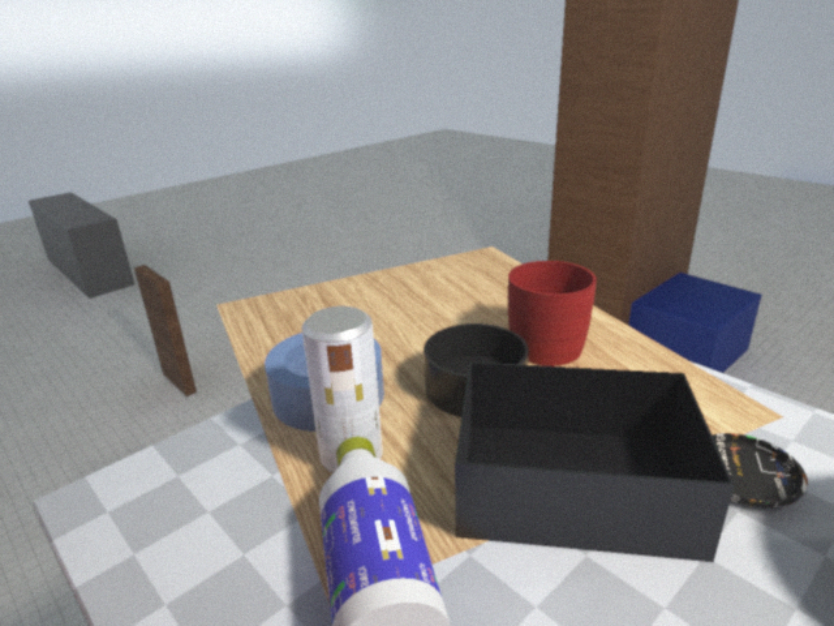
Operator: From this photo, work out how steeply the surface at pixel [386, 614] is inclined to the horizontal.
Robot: 90 deg
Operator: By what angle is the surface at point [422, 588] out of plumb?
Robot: 52 deg
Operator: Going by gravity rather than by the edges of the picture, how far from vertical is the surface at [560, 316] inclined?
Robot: 1 deg
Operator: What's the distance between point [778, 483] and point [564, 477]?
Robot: 0.198 m
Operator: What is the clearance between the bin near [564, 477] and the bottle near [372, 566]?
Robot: 0.028 m
